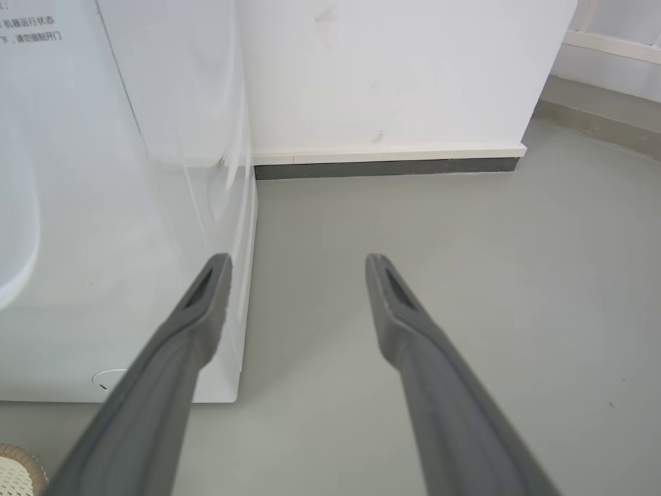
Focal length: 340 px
1. Depth reading at the dark skirting @ (x=390, y=167) (centimeters)? Digits only.
89.1
2. Tell me the distance between the camera and point (x=118, y=95). (in centimeters) Digits only.
16.0
3. how far away is point (x=323, y=349) from the camera in this shot
(in centimeters) Digits only.
55.3
4. What is the depth value of point (x=596, y=38) (centimeters)? Digits only.
111.5
